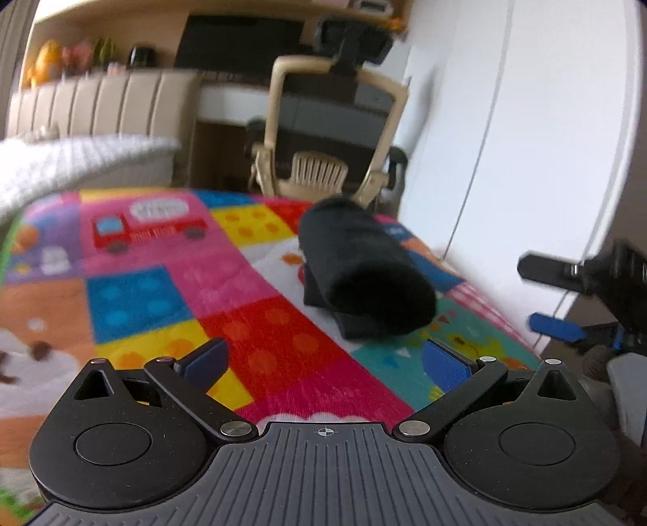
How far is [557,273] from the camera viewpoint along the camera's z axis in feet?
0.43

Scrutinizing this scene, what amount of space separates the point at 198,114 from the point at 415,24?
3.762ft

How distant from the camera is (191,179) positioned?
1362 millimetres

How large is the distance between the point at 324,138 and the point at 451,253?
61.2 cm

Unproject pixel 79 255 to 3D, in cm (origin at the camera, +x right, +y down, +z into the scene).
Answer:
(-27.4, -1.6, 25.8)

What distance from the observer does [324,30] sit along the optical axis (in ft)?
2.60

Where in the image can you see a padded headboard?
(101, 109)

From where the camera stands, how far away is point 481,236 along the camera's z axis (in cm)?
57.9

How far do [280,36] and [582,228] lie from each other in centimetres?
167.5

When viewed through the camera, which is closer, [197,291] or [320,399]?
[320,399]

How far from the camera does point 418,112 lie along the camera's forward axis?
1.01 meters

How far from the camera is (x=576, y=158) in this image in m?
0.32

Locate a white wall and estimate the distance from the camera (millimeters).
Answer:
[526, 142], 444 millimeters

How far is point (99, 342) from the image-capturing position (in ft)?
0.62

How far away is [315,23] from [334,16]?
2.567 feet

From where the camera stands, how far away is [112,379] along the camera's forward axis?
0.07 meters

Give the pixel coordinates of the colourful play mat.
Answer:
(162,283)

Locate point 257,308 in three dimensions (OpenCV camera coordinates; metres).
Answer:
(-0.064, 0.036, 0.283)

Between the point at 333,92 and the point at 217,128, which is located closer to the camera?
the point at 333,92

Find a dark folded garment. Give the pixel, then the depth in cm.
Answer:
(364, 271), 24.9 cm

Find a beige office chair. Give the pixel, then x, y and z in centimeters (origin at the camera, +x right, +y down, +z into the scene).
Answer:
(328, 134), at (0.9, -47.9, 100.6)

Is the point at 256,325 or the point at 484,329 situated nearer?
the point at 256,325
